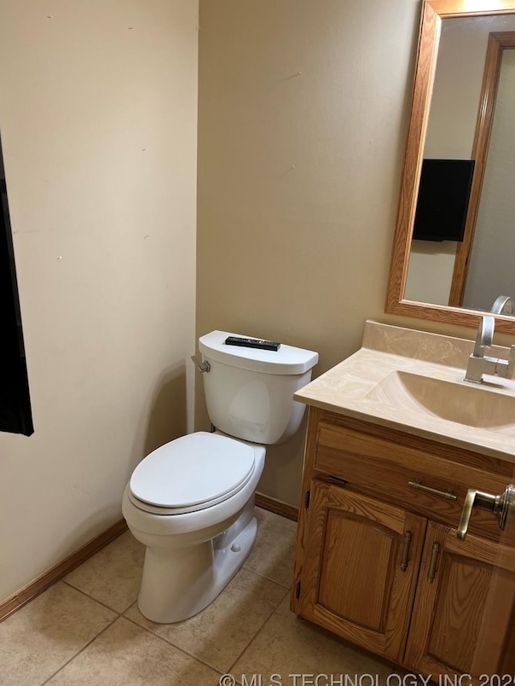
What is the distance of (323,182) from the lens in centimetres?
179

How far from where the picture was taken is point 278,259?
1.95m

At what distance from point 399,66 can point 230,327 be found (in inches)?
43.8

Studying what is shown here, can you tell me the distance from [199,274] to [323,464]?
3.40 ft

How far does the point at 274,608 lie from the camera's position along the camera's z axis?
5.69 ft

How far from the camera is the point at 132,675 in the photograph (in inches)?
58.2

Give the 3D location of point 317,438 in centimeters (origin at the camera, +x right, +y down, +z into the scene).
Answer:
(17, 27, 144)

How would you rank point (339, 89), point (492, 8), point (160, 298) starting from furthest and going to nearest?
point (160, 298), point (339, 89), point (492, 8)

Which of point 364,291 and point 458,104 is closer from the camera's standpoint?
point 458,104

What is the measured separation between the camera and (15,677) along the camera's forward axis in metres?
1.45

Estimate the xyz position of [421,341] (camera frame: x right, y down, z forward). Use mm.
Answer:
(542, -4, 1695)

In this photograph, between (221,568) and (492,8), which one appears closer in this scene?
(492,8)

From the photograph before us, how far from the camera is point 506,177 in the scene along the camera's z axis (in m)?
1.49

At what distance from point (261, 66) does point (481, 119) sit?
784 millimetres

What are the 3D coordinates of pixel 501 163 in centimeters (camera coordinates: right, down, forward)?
(71, -52, 149)

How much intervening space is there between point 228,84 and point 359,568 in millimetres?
1695

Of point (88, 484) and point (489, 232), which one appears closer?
point (489, 232)

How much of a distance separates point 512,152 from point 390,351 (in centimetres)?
70

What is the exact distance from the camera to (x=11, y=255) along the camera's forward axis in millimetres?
985

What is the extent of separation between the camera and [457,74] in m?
1.50

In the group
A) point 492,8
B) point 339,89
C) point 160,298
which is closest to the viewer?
point 492,8

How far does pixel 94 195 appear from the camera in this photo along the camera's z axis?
1626 millimetres

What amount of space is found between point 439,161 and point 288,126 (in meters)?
0.54
